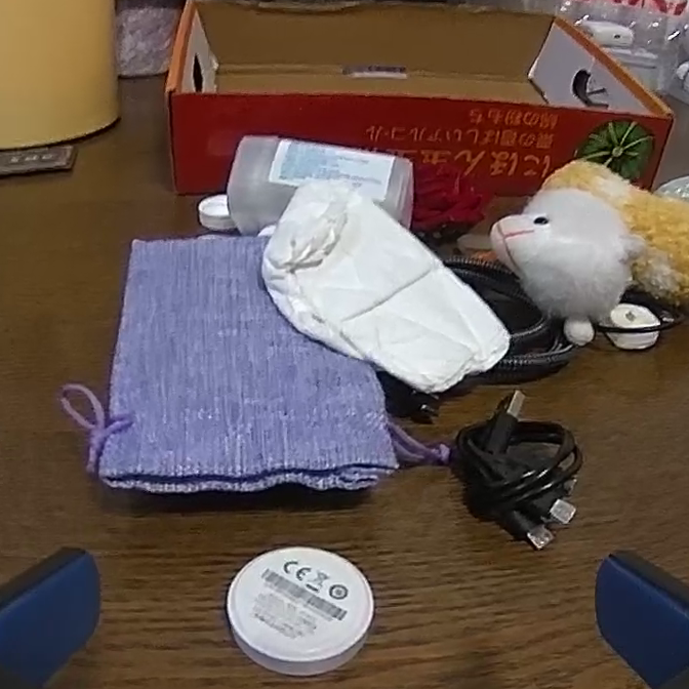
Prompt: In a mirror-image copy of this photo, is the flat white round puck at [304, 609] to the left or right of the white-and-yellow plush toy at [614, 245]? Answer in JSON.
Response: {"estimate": "right"}

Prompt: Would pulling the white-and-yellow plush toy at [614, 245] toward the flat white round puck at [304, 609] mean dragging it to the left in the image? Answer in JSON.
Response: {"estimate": "yes"}

